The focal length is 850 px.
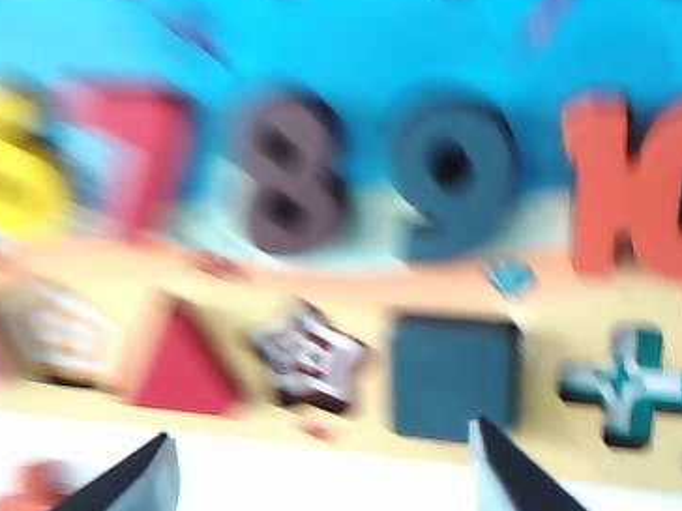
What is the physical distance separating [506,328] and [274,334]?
0.062m

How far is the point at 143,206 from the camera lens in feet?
0.691

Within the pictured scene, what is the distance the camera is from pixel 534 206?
0.191 metres

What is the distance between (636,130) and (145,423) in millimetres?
157

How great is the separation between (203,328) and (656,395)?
0.117 metres

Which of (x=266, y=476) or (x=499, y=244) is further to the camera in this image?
(x=266, y=476)

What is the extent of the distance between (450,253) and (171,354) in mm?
81

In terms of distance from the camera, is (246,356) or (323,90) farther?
(246,356)

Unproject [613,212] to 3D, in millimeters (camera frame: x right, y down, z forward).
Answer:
(58, -9, 180)

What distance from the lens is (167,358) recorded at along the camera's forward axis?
0.745 feet

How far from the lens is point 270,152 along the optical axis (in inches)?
7.69

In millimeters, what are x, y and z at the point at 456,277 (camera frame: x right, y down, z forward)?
(28, 5, 204)

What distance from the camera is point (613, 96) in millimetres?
176

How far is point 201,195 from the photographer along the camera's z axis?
0.692 ft

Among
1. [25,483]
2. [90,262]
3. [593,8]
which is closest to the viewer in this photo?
[593,8]

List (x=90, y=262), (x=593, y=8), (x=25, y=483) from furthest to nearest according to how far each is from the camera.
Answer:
1. (x=25, y=483)
2. (x=90, y=262)
3. (x=593, y=8)

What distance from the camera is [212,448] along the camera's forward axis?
0.818ft

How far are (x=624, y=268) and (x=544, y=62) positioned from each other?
0.167 feet

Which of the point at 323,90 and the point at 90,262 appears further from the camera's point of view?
the point at 90,262

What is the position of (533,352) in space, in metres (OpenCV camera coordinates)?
(0.047, 0.024, 0.208)

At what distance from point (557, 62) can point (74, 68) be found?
11.0cm

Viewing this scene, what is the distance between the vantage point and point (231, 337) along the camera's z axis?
22.8cm

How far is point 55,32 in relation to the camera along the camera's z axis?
0.659 ft
